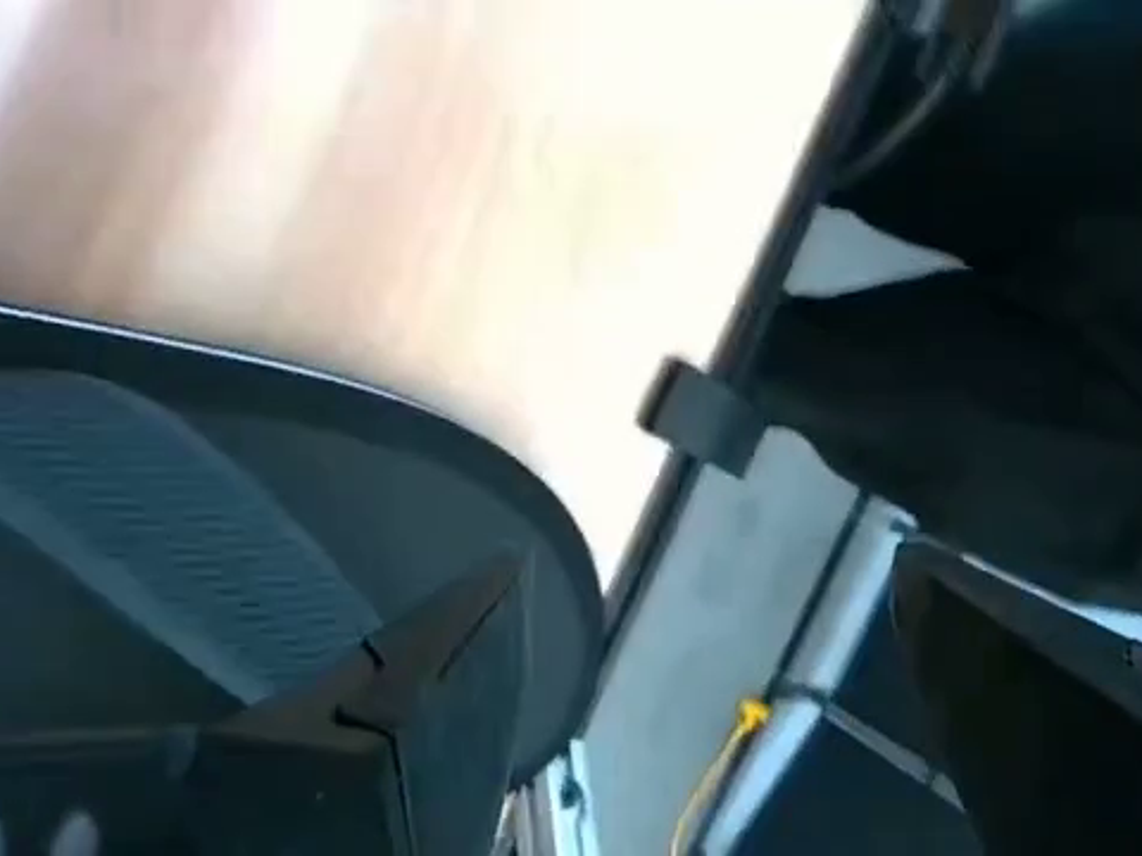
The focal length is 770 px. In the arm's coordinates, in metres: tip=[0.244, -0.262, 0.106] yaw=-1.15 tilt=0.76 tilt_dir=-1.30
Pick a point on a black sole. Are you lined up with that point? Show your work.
Black sole: at (93, 548)
Going straight down, the gripper lands at: (411, 394)
Gap right in the picture ≈ -0.064 m
Gap up in the picture ≈ 0.006 m (measured in the arm's xy plane; from this camera angle, the point appears below the landing spot)
Picture right, in the arm's axes = (cos(yaw), sin(yaw)) = (cos(-1.15), sin(-1.15)) = (0.408, -0.913)
Picture up, in the arm's axes = (-sin(yaw), cos(yaw)) = (0.913, 0.408)
Move = gap right · picture right + gap up · picture up = -0.064 · (0.408, -0.913) + 0.006 · (0.913, 0.408) = (-0.021, 0.061) m
Target = tip + move = (0.244, -0.262) + (-0.021, 0.061) = (0.223, -0.201) m
Length of the move = √((-0.021)² + 0.061²) = 0.065 m
Lined up (within 0.02 m)? 0.065 ≥ 0.02, so no
